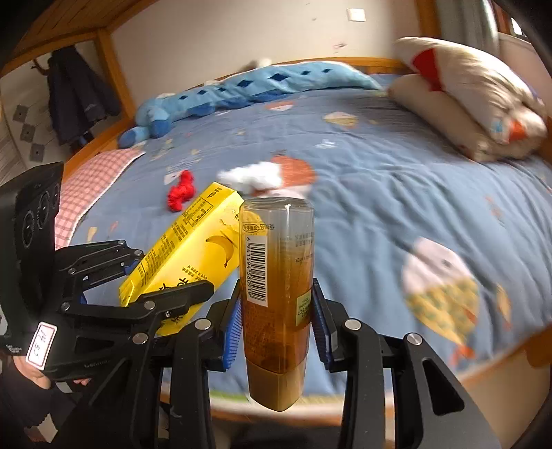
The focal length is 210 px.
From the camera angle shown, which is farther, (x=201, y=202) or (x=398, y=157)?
(x=398, y=157)

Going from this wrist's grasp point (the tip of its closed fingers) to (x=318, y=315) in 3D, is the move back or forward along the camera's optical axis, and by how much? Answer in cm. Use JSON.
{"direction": "back", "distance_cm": 4.3}

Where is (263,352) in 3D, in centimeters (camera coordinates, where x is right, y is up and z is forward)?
(-0.6, -5.8, 9.1)

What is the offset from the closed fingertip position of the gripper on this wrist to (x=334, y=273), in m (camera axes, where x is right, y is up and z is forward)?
(0.069, -0.012, 0.111)

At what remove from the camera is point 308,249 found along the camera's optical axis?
0.293 ft

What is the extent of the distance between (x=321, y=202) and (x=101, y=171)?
0.85m

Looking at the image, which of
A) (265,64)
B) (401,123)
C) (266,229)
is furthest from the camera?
(265,64)

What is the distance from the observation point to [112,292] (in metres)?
0.29

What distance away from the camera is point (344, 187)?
333mm

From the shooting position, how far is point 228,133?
0.68 meters

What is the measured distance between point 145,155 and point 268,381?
1.03 metres

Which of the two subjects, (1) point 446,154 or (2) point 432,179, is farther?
(1) point 446,154

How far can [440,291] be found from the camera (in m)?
0.18

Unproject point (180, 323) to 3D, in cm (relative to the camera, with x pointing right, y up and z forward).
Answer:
(-7.2, -7.0, 14.0)

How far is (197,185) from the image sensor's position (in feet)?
1.49

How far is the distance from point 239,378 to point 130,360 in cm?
17.7

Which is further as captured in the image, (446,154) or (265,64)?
(265,64)

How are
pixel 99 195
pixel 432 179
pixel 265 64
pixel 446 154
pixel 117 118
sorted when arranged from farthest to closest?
1. pixel 117 118
2. pixel 265 64
3. pixel 99 195
4. pixel 446 154
5. pixel 432 179

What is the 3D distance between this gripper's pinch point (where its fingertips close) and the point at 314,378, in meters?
0.13

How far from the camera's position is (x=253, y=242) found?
0.09 m

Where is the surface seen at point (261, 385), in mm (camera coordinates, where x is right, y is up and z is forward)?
(-7, -83, 92)

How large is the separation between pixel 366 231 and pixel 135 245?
409mm

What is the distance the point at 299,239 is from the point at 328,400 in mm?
195

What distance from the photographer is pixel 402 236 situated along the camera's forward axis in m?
0.25

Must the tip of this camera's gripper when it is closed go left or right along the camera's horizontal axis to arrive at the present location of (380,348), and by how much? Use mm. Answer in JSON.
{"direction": "right", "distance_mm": 36}

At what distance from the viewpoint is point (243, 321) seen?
3.91 inches

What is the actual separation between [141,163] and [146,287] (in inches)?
33.32
